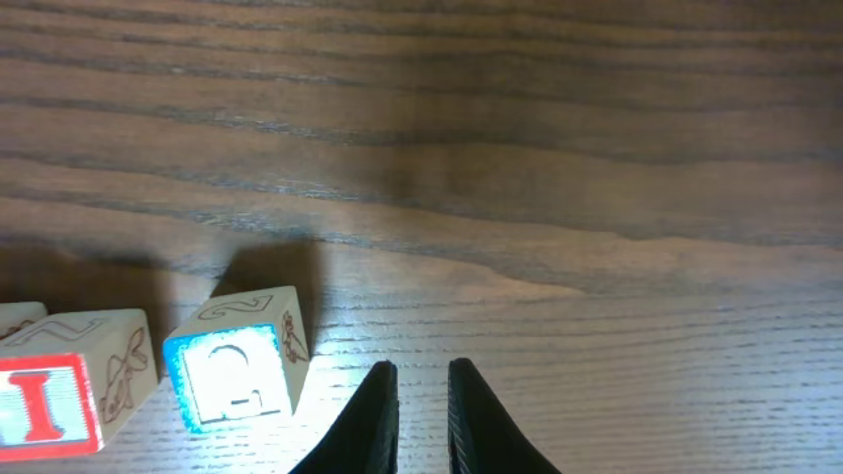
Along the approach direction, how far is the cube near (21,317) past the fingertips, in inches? 1.3 inches
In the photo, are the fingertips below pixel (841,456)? Nope
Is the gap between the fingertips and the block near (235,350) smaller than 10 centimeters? Yep
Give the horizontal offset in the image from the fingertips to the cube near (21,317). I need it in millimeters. Left 119 millimeters
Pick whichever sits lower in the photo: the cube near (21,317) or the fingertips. The fingertips
